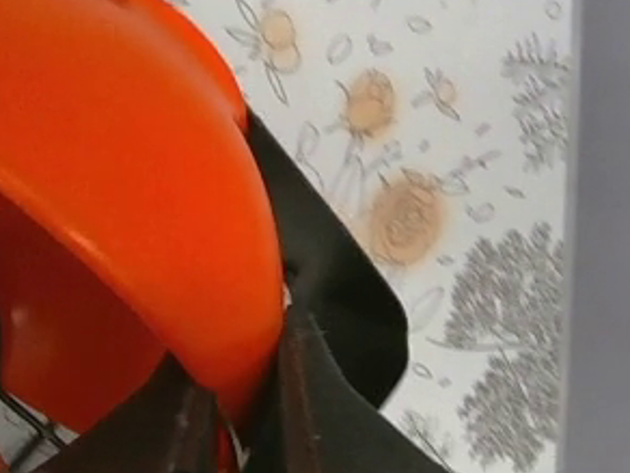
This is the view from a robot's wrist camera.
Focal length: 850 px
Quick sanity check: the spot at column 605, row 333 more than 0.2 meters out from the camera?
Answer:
Yes
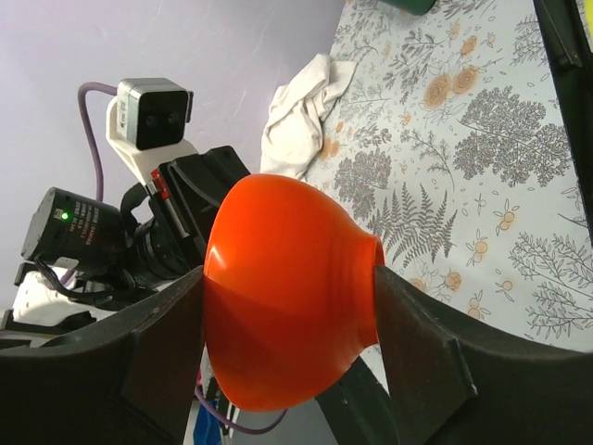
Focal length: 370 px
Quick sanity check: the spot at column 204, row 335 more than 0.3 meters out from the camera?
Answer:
No
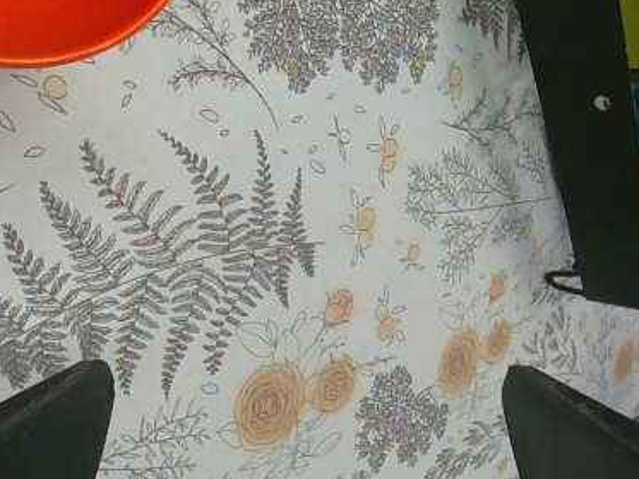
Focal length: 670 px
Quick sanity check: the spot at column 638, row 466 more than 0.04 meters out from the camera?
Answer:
Yes
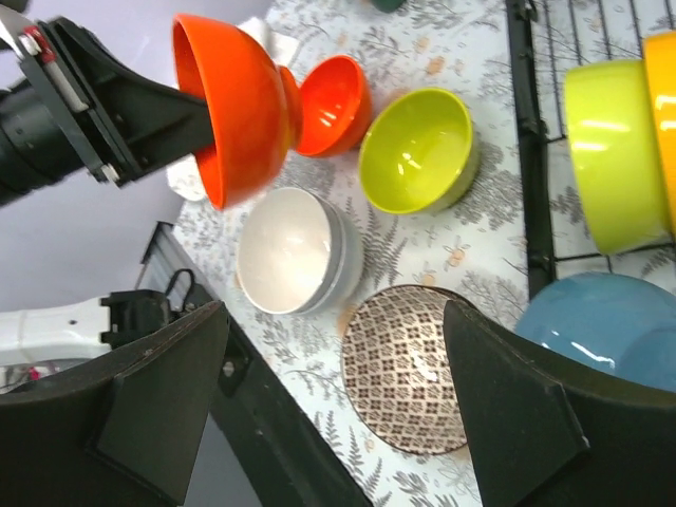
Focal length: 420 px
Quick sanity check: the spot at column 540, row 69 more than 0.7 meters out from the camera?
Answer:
No
